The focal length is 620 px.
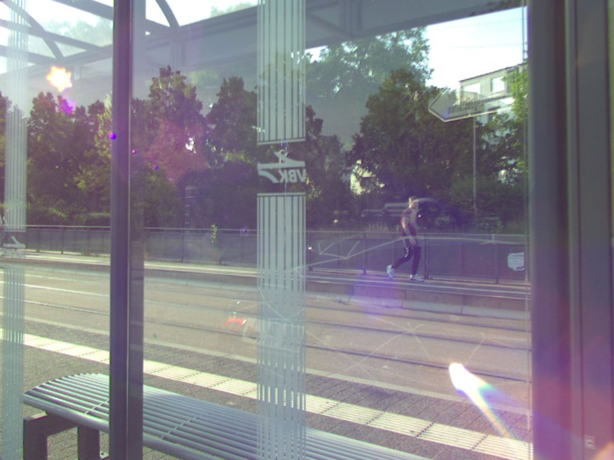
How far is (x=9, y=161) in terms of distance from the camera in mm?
2484

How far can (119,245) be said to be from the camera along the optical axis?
19052 mm

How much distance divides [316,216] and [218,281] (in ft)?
52.8

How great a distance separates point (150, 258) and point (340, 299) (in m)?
8.26

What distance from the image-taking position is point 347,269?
1497cm

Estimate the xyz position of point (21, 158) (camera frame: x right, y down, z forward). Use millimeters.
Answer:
(-1203, -291, 2453)

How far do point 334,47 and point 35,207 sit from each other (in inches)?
59.1

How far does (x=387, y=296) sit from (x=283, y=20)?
32.3 ft

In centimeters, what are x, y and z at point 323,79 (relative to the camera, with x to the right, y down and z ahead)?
(4, -41, 174)

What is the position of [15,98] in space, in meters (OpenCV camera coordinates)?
(-1.25, -0.55, 2.47)

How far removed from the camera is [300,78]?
71.8 inches

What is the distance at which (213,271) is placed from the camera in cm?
1416

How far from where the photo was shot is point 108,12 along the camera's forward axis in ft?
6.57

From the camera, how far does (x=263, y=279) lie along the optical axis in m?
12.8

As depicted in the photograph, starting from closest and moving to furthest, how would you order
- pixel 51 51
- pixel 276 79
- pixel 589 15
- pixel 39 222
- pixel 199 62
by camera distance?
pixel 589 15 → pixel 276 79 → pixel 39 222 → pixel 199 62 → pixel 51 51

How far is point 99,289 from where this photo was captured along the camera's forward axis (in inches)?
508

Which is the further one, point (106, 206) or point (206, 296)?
point (206, 296)

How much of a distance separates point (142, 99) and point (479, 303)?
365 inches

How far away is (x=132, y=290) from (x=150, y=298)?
4.42 ft

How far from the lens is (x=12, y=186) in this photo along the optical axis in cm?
248

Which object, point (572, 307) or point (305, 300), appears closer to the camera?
point (572, 307)

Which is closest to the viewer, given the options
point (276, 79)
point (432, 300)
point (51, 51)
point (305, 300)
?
point (276, 79)

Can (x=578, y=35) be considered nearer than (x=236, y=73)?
Yes
